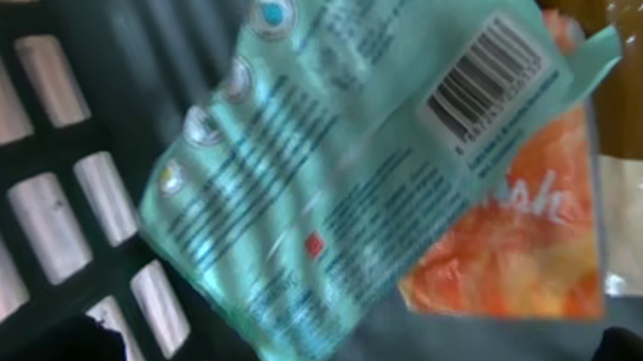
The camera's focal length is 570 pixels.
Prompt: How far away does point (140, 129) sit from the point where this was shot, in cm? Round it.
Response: 18 centimetres.

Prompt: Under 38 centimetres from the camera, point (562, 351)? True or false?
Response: True.

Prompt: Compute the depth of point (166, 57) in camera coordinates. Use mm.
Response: 178 millimetres.

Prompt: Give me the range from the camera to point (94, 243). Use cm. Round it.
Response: 15 centimetres.

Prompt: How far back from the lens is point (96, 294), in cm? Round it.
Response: 15 centimetres.

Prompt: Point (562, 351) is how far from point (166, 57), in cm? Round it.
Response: 15 centimetres.

